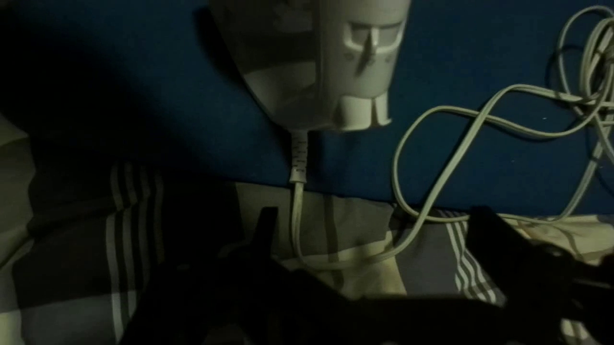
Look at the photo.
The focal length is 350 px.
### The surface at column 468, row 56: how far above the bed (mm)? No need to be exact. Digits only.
0

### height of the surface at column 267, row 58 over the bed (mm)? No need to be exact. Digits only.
31

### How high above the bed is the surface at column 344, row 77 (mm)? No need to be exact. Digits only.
149

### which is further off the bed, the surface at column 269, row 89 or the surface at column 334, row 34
surface at column 334, row 34

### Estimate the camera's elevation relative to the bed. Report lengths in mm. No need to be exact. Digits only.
290

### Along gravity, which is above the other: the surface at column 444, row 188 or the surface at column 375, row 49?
surface at column 375, row 49

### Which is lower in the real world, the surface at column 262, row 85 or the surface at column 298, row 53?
surface at column 262, row 85

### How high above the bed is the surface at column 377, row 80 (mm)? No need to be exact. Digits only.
153

